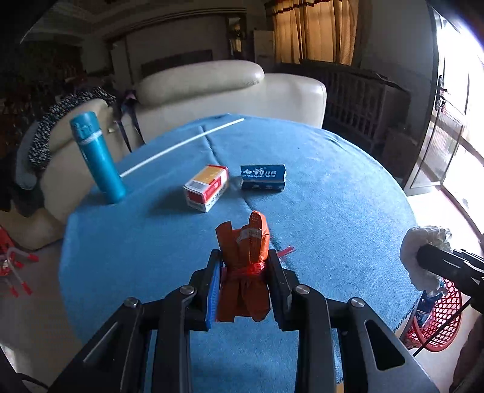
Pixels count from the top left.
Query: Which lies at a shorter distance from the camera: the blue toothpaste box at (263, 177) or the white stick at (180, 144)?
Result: blue toothpaste box
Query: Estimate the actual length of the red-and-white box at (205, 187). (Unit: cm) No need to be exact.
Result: 10
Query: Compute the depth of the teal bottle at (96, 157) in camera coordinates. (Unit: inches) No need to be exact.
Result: 12
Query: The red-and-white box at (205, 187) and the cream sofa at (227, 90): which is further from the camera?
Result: cream sofa
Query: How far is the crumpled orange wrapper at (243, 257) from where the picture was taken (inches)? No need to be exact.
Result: 4
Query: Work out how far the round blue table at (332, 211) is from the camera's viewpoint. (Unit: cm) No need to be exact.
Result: 32
